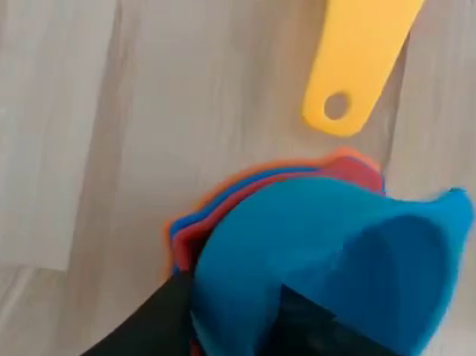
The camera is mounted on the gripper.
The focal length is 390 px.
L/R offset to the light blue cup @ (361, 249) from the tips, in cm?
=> right 4.2 cm
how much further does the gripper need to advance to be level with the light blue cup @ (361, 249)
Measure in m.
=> 0.010 m
